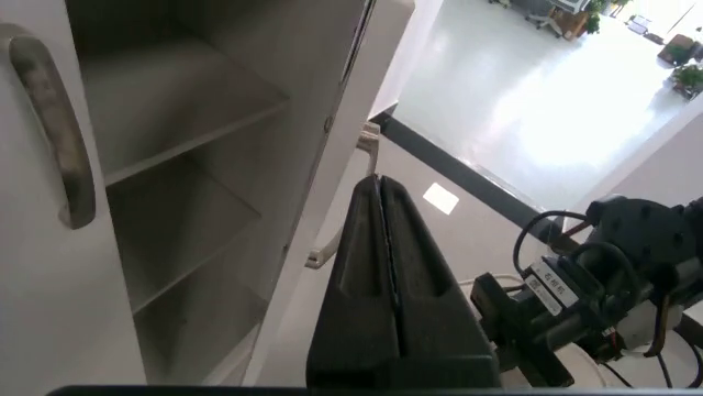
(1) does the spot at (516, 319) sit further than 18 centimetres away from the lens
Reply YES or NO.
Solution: YES
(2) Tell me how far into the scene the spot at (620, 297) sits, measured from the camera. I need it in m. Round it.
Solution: The spot at (620, 297) sits about 0.29 metres away.
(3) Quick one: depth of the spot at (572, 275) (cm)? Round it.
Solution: I'd say 25 centimetres.
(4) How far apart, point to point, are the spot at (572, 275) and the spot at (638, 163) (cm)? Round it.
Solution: My estimate is 112 centimetres.
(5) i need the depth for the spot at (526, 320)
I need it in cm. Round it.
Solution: The spot at (526, 320) sits about 29 centimetres away.
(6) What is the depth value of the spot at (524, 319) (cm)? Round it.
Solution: I'd estimate 29 centimetres.
